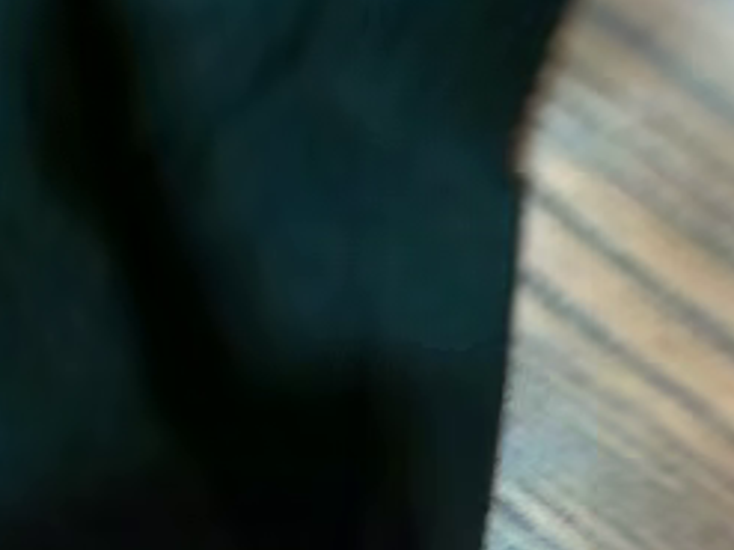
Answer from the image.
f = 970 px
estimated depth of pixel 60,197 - 5.7 inches.
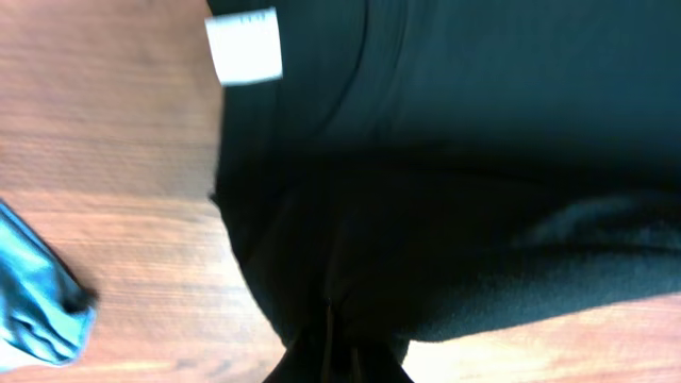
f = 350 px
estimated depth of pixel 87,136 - 7.8 inches.
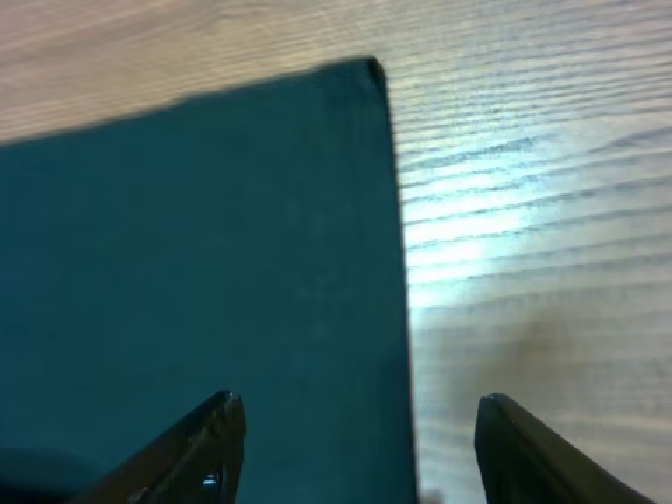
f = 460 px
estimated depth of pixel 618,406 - 7.1 inches.
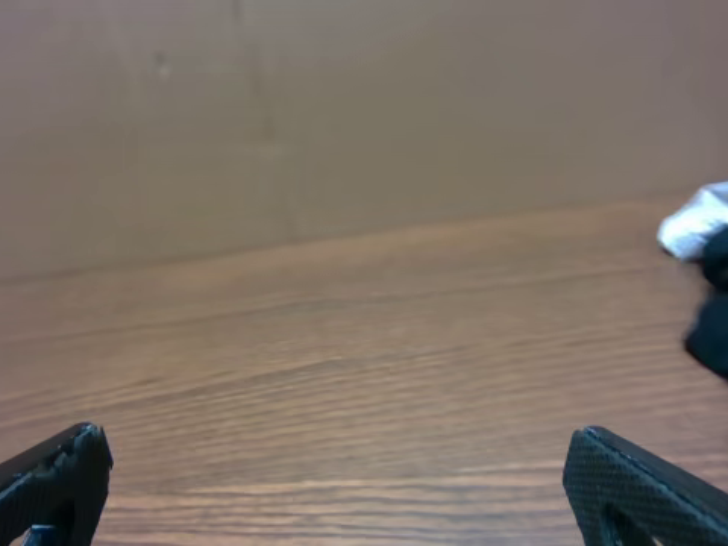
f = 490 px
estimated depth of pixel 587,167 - 23.1 inches.
